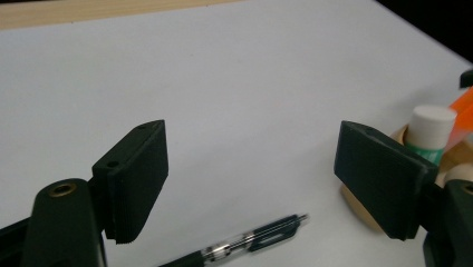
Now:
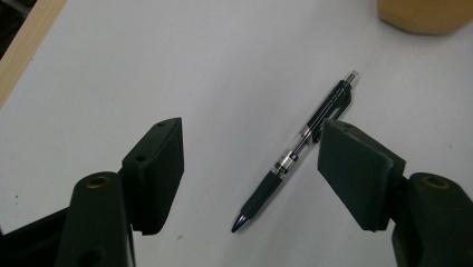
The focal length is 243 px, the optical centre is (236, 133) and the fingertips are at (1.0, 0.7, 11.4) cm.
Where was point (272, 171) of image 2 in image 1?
[201, 252]
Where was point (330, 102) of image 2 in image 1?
[279, 226]
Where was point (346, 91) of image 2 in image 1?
[294, 225]
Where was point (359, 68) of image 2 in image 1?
[311, 215]
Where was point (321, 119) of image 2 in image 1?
[266, 234]
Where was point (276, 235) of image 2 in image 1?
out of view
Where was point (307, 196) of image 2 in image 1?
out of view
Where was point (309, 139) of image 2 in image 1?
[247, 245]
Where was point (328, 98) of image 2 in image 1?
[279, 221]
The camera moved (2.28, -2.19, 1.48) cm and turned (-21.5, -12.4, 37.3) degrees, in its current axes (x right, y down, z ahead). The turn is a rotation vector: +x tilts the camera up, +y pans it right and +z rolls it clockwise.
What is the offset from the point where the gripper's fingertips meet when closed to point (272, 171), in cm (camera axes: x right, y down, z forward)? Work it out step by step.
In image 1: (201, 252)
Lens distortion: small
Without the rotation = (201, 252) rotated by (21.5, 12.4, -37.3) degrees = (297, 140)
Shift in y = 140 - 171 = -31 px
Pixels from centre = 140 - 133 = 7 px
Depth = (focal length * move down - pixels from centre * move ahead) / shift = (243 * (-2.19) - 7 * 1.48) / (-31) = (-532.17 - 10.36) / (-31) = -542.53 / (-31) = 17.5 cm
Right of the camera = (x - centre x) * depth / focal length = (272 - 236) * 17.5 / 243 = 2.6 cm
Down from the camera = (y - centre y) * depth / focal length = (171 - 133) * 17.5 / 243 = 2.7 cm
From the fingertips = (right, down, depth) - fingertips = (2.6, 2.7, 17.5) - (1.0, 0.7, 11.4) = (1.6, 2.0, 6.1) cm
Would the fingertips close on that exact spot? no
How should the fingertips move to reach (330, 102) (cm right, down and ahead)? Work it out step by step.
In image 1: (279, 226)
Lens distortion: small
Without the rotation = (279, 226) rotated by (21.5, 12.4, -37.3) degrees = (351, 77)
Shift in y = 77 - 102 = -25 px
Pixels from centre = 77 - 133 = -56 px
Depth = (focal length * move down - pixels from centre * move ahead) / shift = (243 * (-2.19) - (-56) * 1.48) / (-25) = (-532.17 - (-82.88)) / (-25) = -449.29 / (-25) = 18.0 cm
Right of the camera = (x - centre x) * depth / focal length = (330 - 236) * 18.0 / 243 = 7.0 cm
Down from the camera = (y - centre y) * depth / focal length = (102 - 133) * 18.0 / 243 = -2.3 cm
From the fingertips = (right, down, depth) - fingertips = (7.0, -2.3, 18.0) - (1.0, 0.7, 11.4) = (6.0, -3.0, 6.6) cm
Would the fingertips close on that exact spot? no
